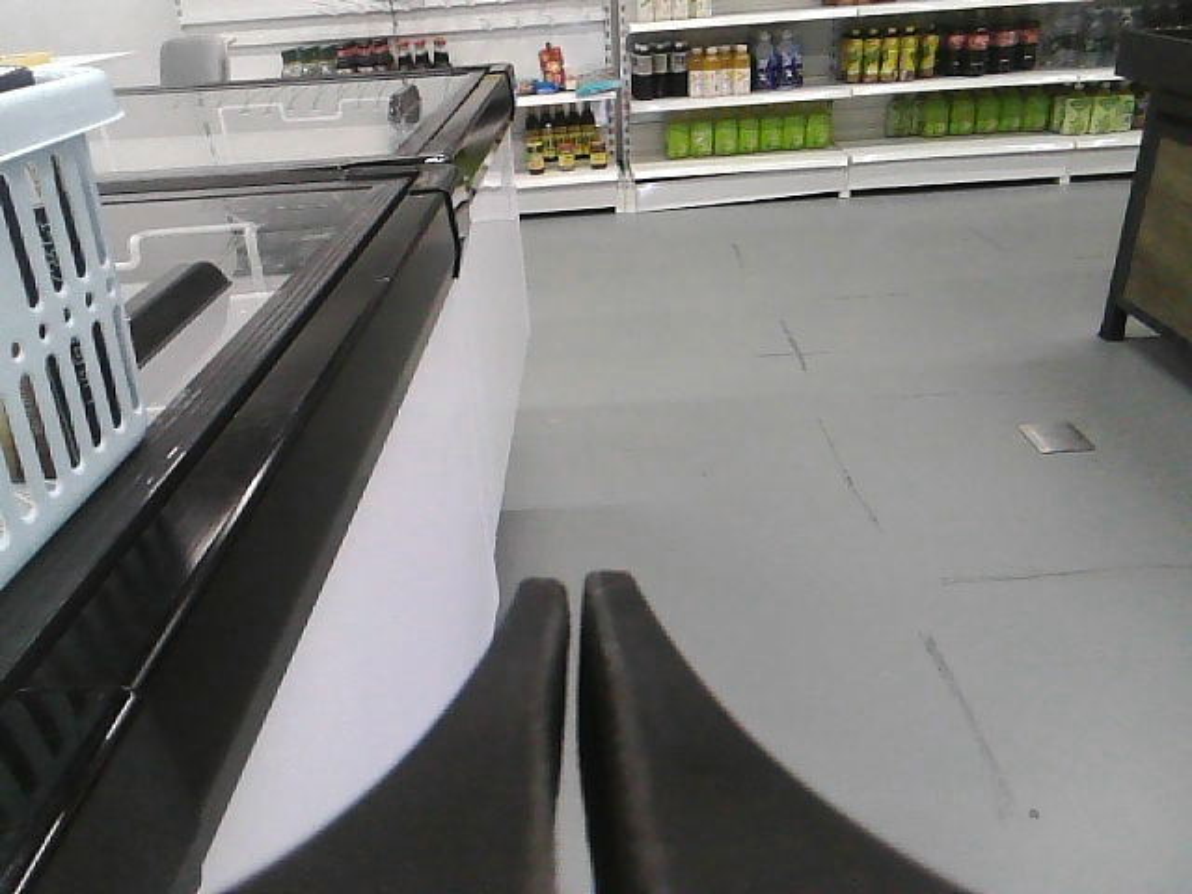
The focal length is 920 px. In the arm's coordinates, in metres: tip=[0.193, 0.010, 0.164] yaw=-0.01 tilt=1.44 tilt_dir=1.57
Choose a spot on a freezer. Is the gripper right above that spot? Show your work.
Freezer: at (282, 373)
Going straight down, the gripper lands: below the image
Gap right in the image ~ -0.147 m
Gap up in the image ~ 0.328 m
Image right, in the arm's axes = (cos(yaw), sin(yaw)) = (cos(-0.01), sin(-0.01)) = (1.000, -0.010)
Image up, in the arm's axes = (-sin(yaw), cos(yaw)) = (0.010, 1.000)
Move = gap right * image right + gap up * image up = -0.147 * (1.000, -0.010) + 0.328 * (0.010, 1.000) = (-0.144, 0.329) m
Target = tip + move = (0.193, 0.010) + (-0.144, 0.329) = (0.049, 0.339) m
Distance to move = sqrt((-0.144)**2 + 0.329**2) = 0.359 m
Lined up (within 0.02 m)? 0.359 >= 0.02, so no
